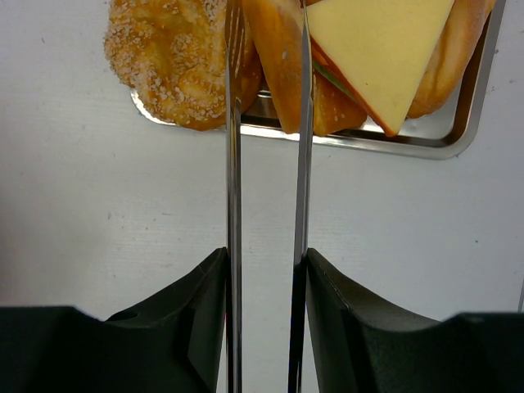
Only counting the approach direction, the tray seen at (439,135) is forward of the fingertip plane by eighteen centimetres.
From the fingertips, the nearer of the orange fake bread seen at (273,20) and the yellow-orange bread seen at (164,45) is the orange fake bread.
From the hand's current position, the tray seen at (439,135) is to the right.
